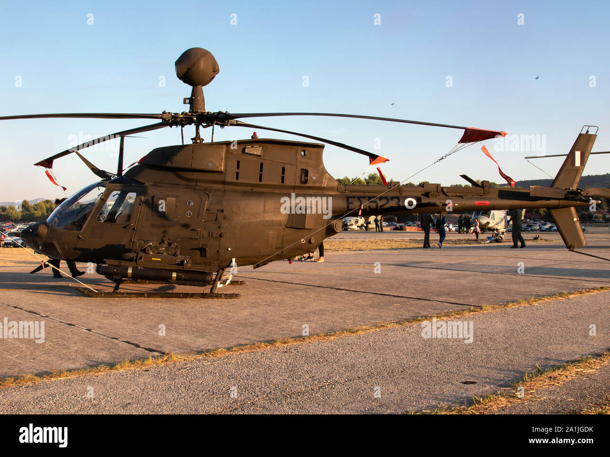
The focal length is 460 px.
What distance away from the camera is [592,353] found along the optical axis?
548cm

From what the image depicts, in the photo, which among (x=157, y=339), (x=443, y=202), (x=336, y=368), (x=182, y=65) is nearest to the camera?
(x=336, y=368)

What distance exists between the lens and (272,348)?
19.0 feet

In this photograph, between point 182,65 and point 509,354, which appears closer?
point 509,354

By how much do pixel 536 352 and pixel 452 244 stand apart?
23.1m

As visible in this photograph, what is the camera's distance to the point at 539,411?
12.4 feet

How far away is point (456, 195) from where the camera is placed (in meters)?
11.2

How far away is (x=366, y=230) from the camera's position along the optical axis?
58.1m

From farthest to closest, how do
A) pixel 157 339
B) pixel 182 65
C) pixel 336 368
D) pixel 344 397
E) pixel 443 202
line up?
pixel 443 202, pixel 182 65, pixel 157 339, pixel 336 368, pixel 344 397

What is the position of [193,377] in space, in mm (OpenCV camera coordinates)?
(-1142, 1521, 4659)

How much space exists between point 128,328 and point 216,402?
3.39 meters

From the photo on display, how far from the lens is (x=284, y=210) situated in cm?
1017

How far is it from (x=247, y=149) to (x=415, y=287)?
16.8 feet

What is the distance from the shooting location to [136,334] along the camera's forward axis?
6.50 meters

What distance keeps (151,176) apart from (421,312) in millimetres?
6386

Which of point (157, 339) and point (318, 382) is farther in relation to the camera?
point (157, 339)

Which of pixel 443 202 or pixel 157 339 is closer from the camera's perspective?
pixel 157 339

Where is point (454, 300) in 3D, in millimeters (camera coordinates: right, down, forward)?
(2995, 1440, 9117)

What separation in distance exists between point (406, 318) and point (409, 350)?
1897 mm

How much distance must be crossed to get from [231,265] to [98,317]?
3.15 m

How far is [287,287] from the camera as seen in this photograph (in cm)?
1109

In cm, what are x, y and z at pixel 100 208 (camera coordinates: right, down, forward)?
(-439, -43, 979)
